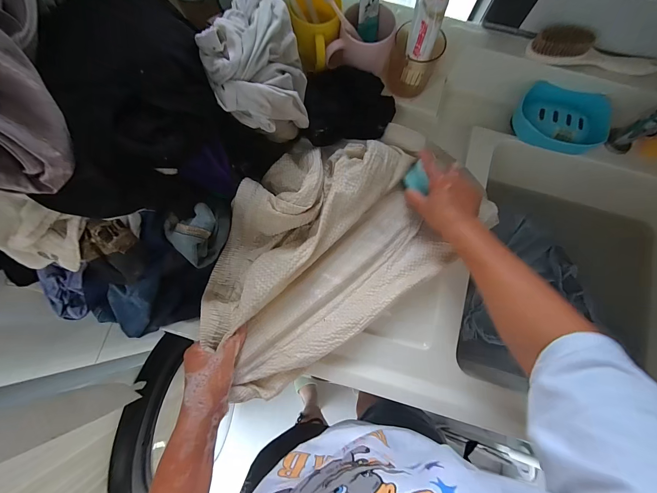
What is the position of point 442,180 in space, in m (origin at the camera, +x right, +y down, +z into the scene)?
(0.170, -0.098, 0.436)

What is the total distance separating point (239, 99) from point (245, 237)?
0.20m

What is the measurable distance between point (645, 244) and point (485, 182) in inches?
16.12

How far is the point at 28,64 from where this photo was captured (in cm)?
25.3

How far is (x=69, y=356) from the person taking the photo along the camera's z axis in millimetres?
603

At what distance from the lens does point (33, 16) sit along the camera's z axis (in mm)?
273

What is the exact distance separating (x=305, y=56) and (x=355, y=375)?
529 millimetres

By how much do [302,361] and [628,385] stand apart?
0.32 meters

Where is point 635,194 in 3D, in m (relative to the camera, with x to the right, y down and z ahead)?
(0.667, -0.113, 0.637)

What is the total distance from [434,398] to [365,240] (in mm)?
265

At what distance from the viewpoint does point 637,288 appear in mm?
609

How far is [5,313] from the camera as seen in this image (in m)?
0.47

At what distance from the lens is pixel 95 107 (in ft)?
0.94

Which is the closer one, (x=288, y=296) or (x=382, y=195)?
(x=288, y=296)

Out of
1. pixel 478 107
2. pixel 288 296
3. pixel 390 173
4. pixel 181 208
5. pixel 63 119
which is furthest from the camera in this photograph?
pixel 478 107

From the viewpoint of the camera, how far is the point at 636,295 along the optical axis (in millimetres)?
606

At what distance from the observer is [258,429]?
1146 millimetres

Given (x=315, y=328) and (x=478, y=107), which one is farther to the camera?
(x=478, y=107)

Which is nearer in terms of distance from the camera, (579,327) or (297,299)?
(579,327)

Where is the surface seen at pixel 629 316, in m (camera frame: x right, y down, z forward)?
(0.623, 0.145, 0.607)

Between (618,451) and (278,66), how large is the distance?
480mm

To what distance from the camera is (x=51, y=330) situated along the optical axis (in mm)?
558

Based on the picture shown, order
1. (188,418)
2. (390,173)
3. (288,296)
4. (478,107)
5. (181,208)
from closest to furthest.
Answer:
(188,418) < (181,208) < (288,296) < (390,173) < (478,107)
